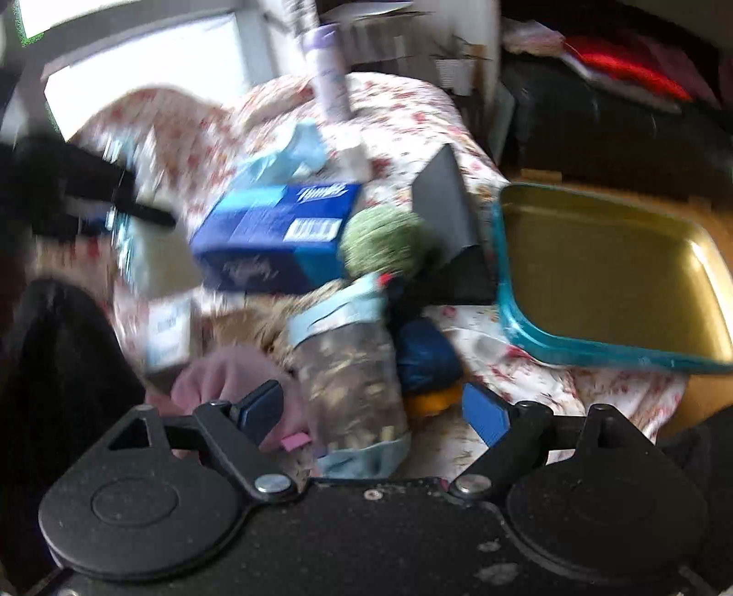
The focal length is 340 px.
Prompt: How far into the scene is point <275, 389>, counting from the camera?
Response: Around 11.5cm.

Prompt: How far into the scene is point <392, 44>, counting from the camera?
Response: Around 78.9cm.

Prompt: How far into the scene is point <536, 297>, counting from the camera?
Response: Around 26.4cm.

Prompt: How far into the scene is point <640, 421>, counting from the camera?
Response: Around 22.1cm.

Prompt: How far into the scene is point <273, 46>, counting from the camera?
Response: Around 108.5cm.

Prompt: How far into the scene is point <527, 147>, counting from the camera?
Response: Around 93.7cm.

